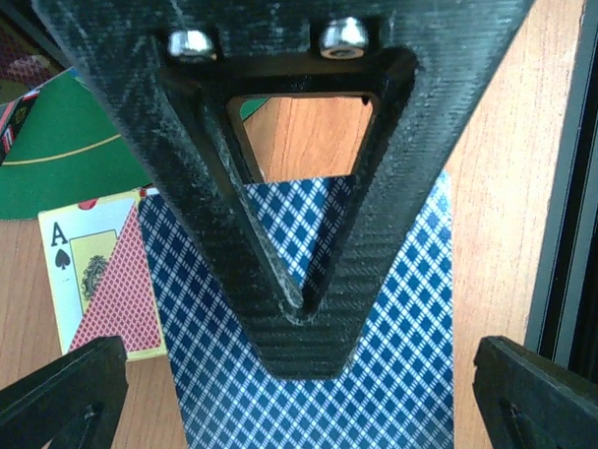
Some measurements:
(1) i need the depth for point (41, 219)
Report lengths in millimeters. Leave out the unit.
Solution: 217
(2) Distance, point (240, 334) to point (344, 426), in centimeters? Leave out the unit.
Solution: 3.2
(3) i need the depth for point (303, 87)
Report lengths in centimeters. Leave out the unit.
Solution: 8.9
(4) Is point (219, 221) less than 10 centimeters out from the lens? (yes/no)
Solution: Yes
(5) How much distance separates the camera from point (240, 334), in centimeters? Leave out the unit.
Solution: 8.5
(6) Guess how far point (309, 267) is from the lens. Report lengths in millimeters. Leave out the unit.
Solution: 79
